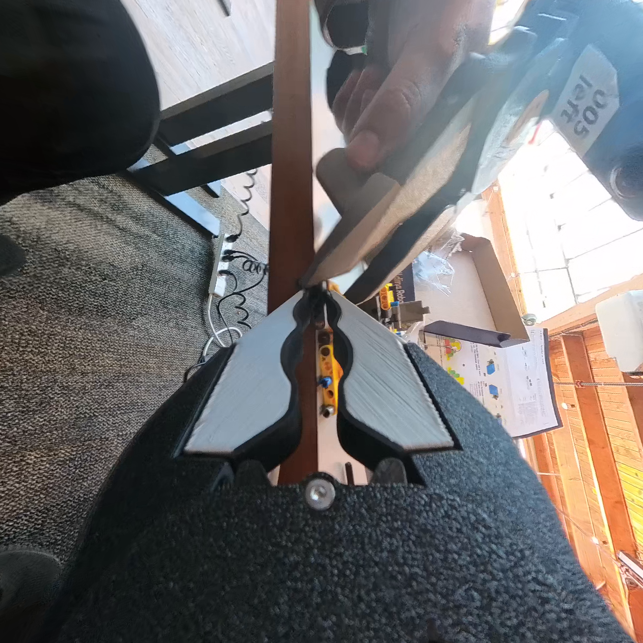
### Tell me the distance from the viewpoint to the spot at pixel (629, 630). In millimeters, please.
about 3913 mm

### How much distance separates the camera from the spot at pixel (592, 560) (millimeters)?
about 4726 mm

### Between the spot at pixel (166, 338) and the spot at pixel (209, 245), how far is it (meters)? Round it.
about 0.42 m

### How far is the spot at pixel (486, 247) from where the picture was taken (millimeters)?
about 744 mm

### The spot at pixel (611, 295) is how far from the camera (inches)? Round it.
about 119 in

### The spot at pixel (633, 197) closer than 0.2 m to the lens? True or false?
true

